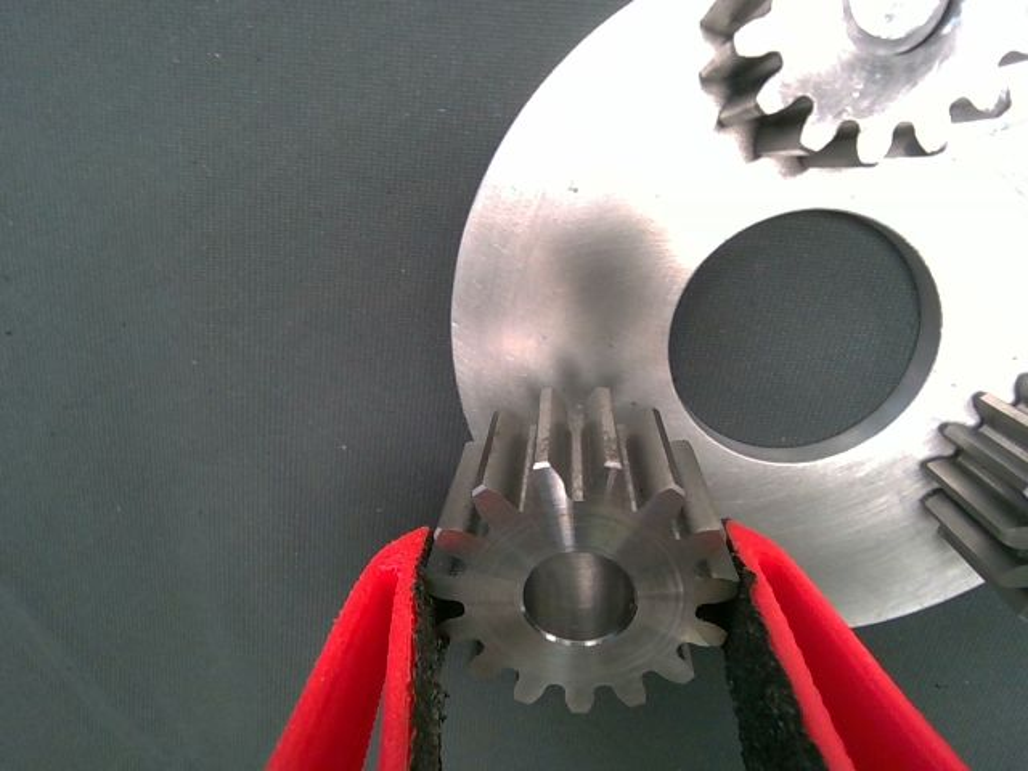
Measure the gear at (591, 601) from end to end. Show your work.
True span ≈ 4.7 cm
Edge pixels: (520, 420), (631, 704)
Span in pixels = √((631 − 520)² + (704 − 420)²) = 305 px
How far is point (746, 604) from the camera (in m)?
0.08
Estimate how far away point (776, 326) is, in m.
0.12
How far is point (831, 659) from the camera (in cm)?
7.1
